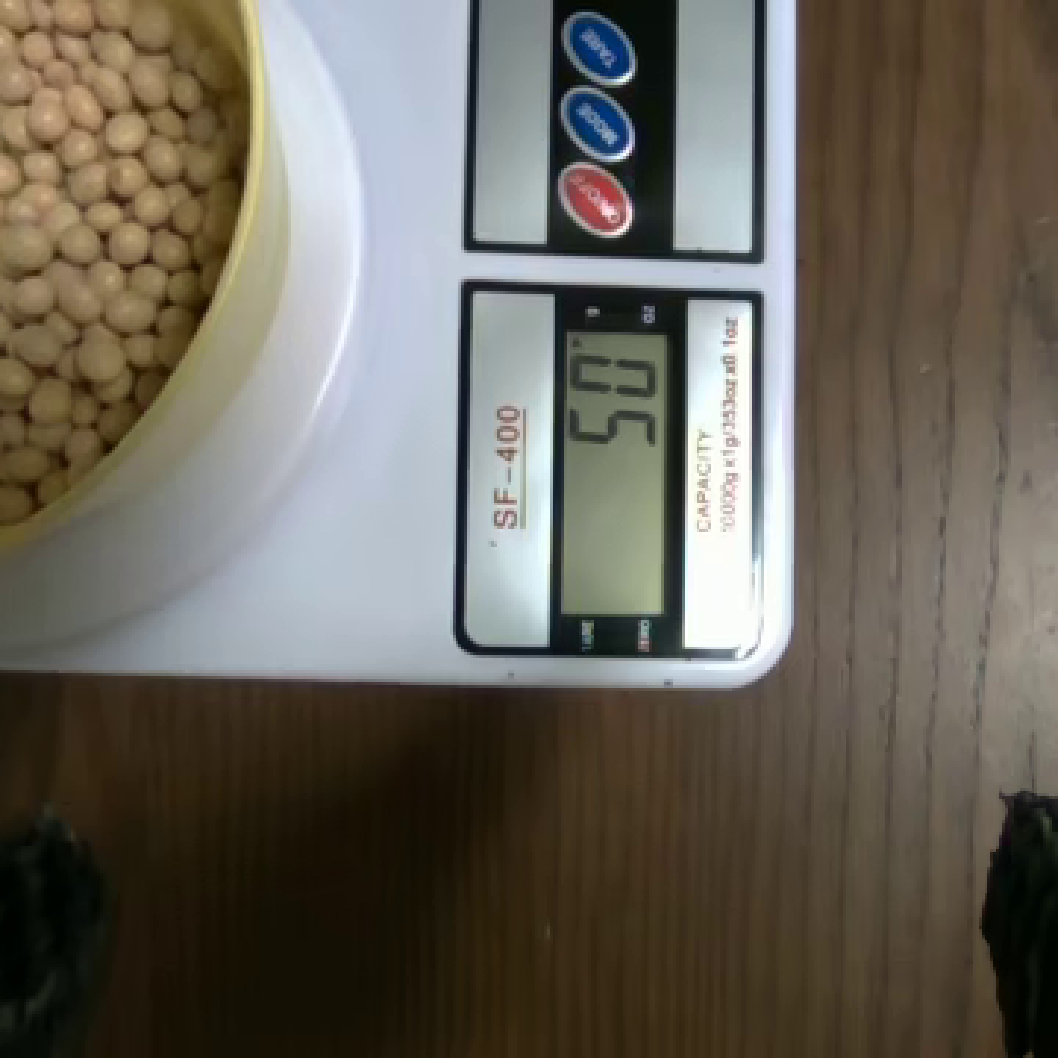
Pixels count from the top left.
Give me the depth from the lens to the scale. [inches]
6.9
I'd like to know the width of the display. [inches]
0.7
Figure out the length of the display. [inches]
2.0
